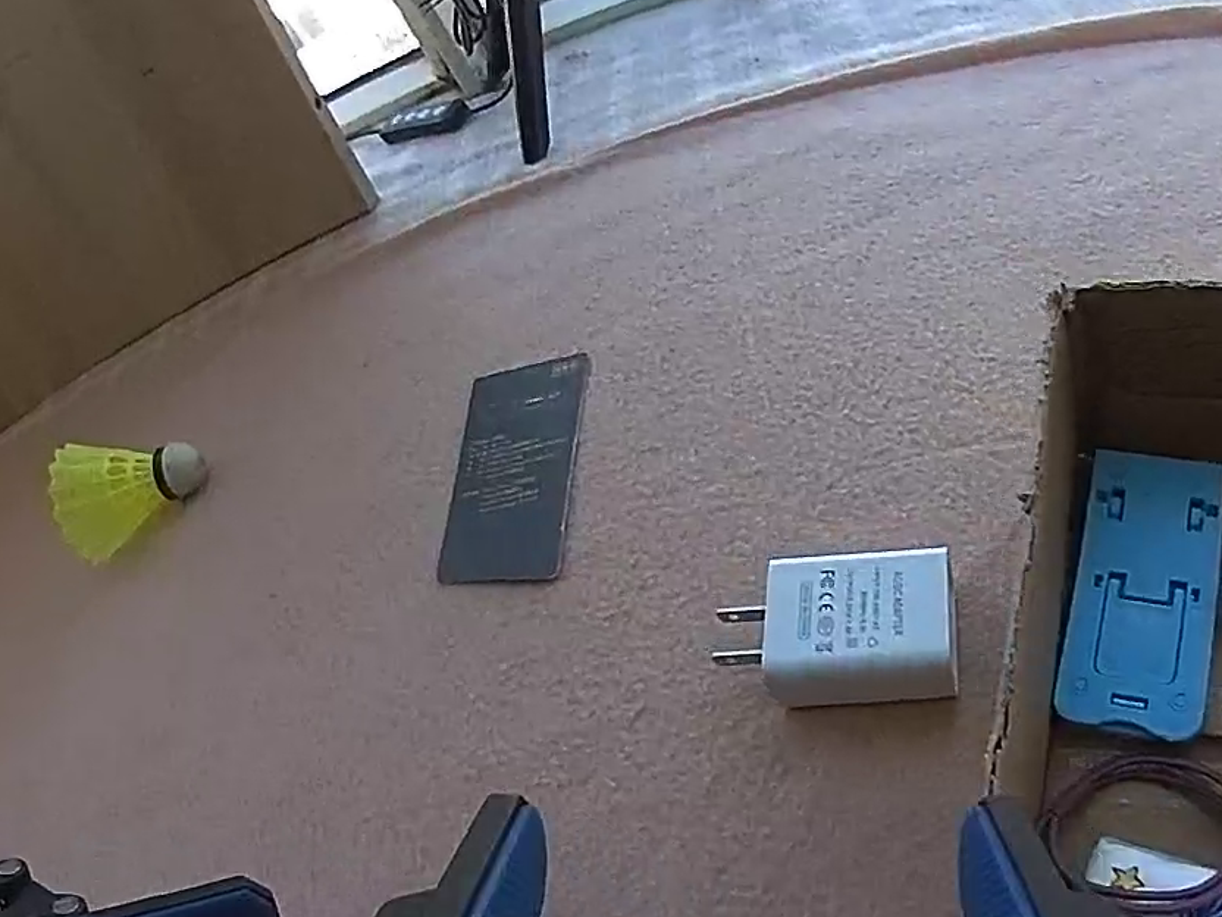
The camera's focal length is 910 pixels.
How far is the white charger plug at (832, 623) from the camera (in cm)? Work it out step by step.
Actual size ≈ 3.7 cm
Edge pixels: (827, 556), (838, 702)
Apparent size = √((838 − 827)² + (702 − 556)²) = 146 px
Distance = focal length × actual size / apparent size = 910 × 3.7 / 146 = 23.1 cm
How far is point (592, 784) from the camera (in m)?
0.25
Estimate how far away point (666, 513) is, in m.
0.28
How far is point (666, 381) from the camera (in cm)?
31.3
